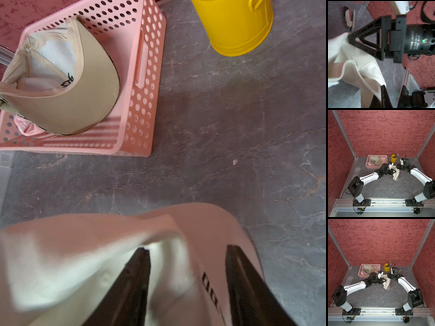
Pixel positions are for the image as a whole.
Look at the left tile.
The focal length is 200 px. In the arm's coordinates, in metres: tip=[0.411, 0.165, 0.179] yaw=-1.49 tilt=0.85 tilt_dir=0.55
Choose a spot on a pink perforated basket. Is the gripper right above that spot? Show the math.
Pink perforated basket: at (150, 65)
Where the gripper would land: (249, 226)
Error right in the image: about -0.125 m
Error up in the image: about 0.218 m
Image right, in the arm's axes = (cos(yaw), sin(yaw)) = (cos(-1.49), sin(-1.49)) = (0.081, -0.997)
Image up, in the arm's axes = (-sin(yaw), cos(yaw)) = (0.997, 0.081)
Move = error right * image right + error up * image up = -0.125 * (0.081, -0.997) + 0.218 * (0.997, 0.081) = (0.207, 0.142) m
New position = tip + move = (0.411, 0.165) + (0.207, 0.142) = (0.618, 0.307) m
Length of the move = sqrt(0.207^2 + 0.142^2) = 0.251 m
Lined up (within 0.02 m)? 0.251 >= 0.02, so no
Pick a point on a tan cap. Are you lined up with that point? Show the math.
Tan cap: at (77, 95)
Where the gripper would land: (249, 226)
Error right in the image: about -0.283 m
Error up in the image: about 0.201 m
Image right, in the arm's axes = (cos(yaw), sin(yaw)) = (cos(-1.49), sin(-1.49)) = (0.081, -0.997)
Image up, in the arm's axes = (-sin(yaw), cos(yaw)) = (0.997, 0.081)
Move = error right * image right + error up * image up = -0.283 * (0.081, -0.997) + 0.201 * (0.997, 0.081) = (0.177, 0.298) m
New position = tip + move = (0.411, 0.165) + (0.177, 0.298) = (0.588, 0.463) m
Length of the move = sqrt(0.177^2 + 0.298^2) = 0.347 m
Lined up (within 0.02 m)? 0.347 >= 0.02, so no
